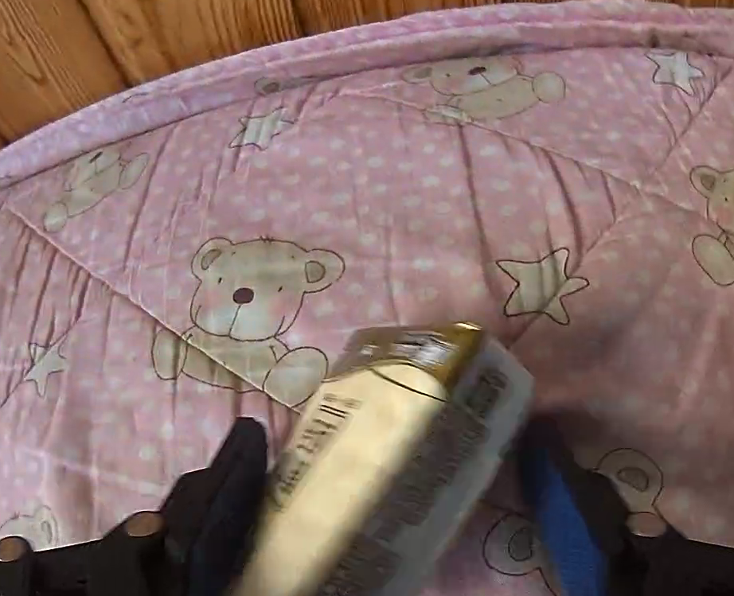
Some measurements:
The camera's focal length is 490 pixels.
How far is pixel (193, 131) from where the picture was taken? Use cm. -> 20.3 cm, roughly.
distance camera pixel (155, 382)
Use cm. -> Somewhere near 14.4 cm.
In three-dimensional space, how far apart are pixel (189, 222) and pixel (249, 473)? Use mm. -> My estimate is 111 mm.
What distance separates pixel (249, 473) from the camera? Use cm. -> About 9.6 cm from the camera.
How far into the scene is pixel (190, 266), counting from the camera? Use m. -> Close to 0.164 m.
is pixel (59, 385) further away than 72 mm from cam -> yes
